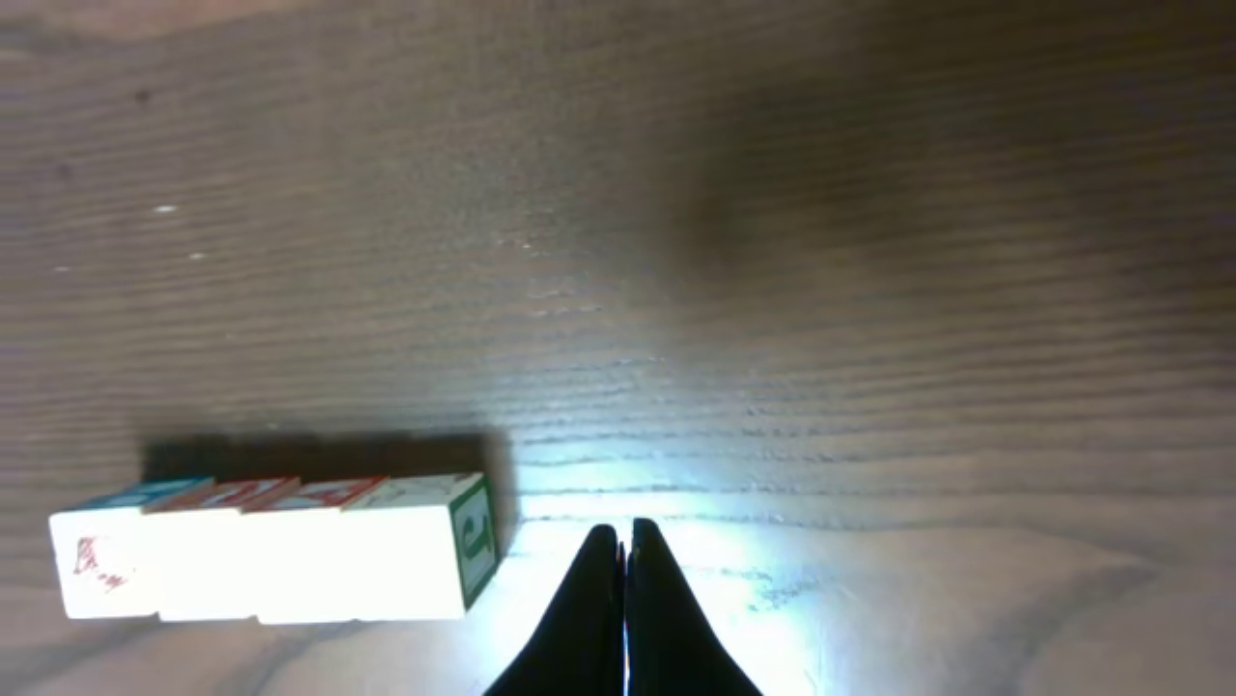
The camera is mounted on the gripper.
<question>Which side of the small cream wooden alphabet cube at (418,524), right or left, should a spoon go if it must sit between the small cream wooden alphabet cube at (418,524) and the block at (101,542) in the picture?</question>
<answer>left</answer>
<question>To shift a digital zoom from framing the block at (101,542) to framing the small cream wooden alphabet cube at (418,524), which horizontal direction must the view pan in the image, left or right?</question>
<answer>right</answer>
